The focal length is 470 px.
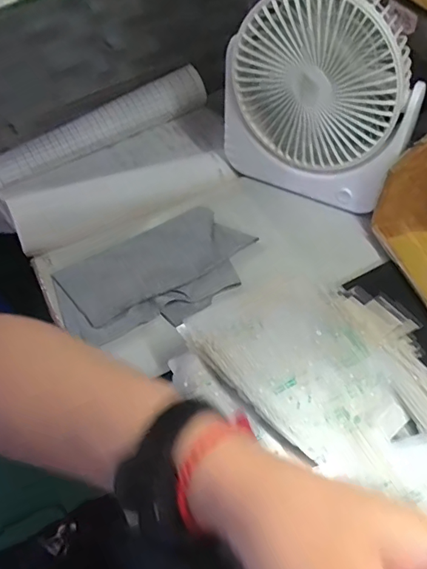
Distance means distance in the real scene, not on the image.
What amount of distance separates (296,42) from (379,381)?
306mm

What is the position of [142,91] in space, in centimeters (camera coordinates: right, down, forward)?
(-9.0, -24.5, 64.3)

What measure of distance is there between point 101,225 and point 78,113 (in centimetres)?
16.7

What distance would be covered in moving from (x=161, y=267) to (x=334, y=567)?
352 mm

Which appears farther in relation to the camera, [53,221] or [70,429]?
[53,221]

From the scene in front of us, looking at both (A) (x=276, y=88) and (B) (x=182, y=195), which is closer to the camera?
(A) (x=276, y=88)

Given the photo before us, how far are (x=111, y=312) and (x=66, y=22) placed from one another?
13.36 inches

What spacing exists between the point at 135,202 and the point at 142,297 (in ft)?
0.449

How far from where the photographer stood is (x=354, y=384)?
34.2 centimetres

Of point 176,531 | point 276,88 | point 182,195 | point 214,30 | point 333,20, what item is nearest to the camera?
point 176,531

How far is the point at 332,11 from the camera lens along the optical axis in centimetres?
41.0

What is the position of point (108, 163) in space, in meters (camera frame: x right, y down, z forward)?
(-0.132, -0.152, 0.632)

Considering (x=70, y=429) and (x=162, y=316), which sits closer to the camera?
(x=70, y=429)

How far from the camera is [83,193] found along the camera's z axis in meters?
0.524

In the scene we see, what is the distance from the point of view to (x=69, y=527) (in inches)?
21.50

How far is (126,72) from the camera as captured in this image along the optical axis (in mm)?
660

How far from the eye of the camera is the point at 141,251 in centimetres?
50.0

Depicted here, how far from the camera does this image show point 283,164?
54.1 cm

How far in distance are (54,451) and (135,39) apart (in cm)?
53.3

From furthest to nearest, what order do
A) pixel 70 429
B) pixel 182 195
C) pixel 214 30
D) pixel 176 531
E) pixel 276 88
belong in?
1. pixel 214 30
2. pixel 182 195
3. pixel 276 88
4. pixel 70 429
5. pixel 176 531

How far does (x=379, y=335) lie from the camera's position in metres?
0.374

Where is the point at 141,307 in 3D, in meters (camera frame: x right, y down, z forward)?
(-0.069, 0.023, 0.460)

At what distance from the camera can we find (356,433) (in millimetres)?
319
